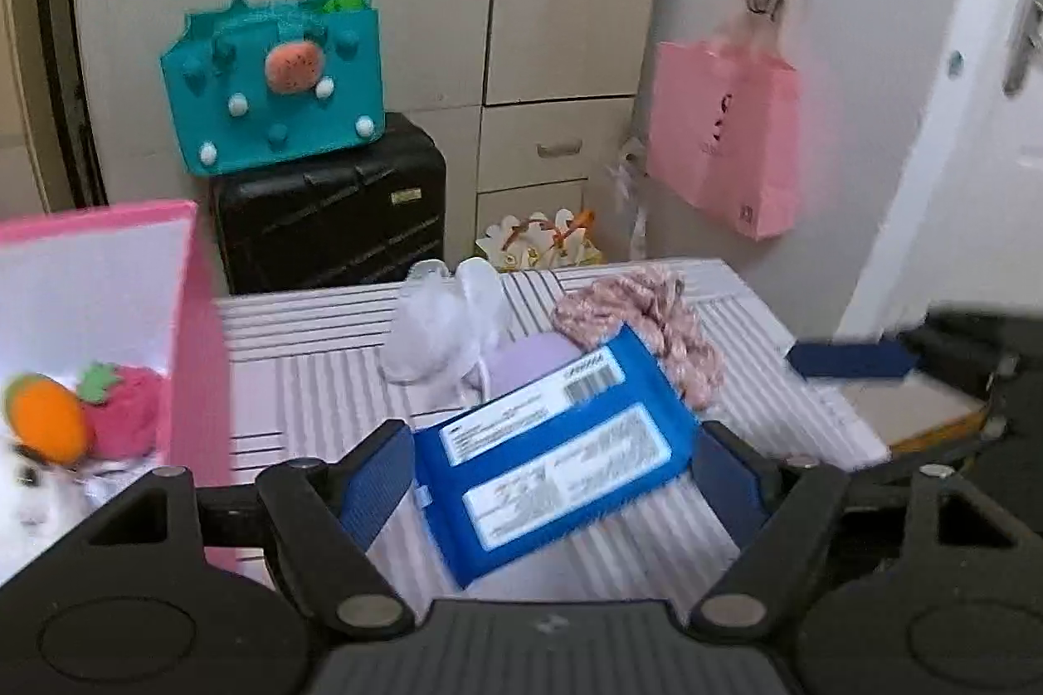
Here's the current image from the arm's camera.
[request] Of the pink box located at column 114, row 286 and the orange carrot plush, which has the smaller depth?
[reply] the orange carrot plush
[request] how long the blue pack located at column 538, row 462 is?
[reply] 0.128 metres
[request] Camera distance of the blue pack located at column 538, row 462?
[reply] 0.267 metres
